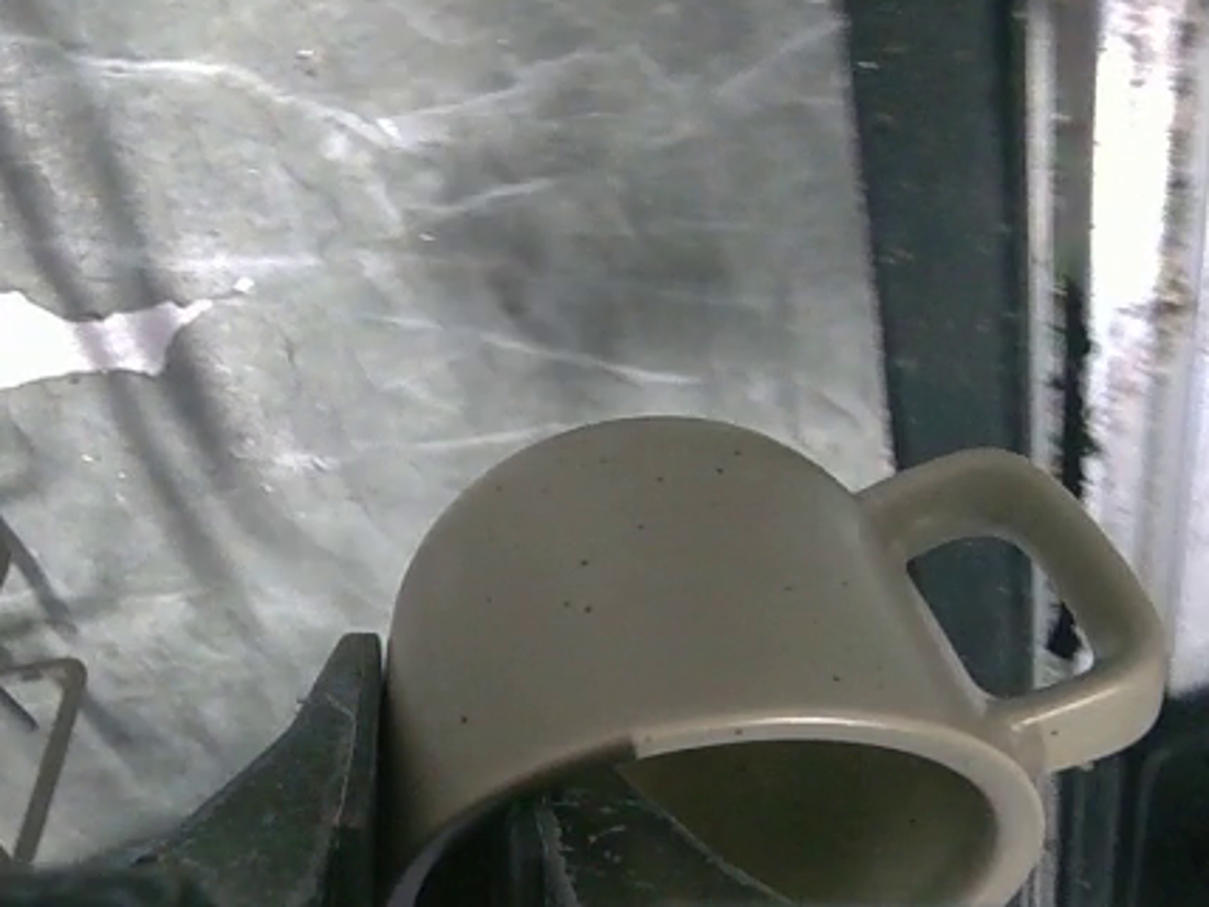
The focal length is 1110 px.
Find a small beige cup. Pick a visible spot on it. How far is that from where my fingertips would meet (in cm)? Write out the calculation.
Where the fingertips would meet: at (469, 670), depth ≈ 14.9 cm
Small beige cup: at (662, 594), depth ≈ 10.2 cm
Forward = object depth − fingertip depth = 10.2 − 14.9 = -4.7 cm
Right of the fingertips ≈ 1.7 cm
Down from the fingertips ≈ -1.3 cm
Total distance = √(forward² + right² + down²) = √((-4.7)² + 1.7² + (-1.3)²) = 5.2 cm
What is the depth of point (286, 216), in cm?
16.4
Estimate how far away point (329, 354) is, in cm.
17.9
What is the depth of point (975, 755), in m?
0.10
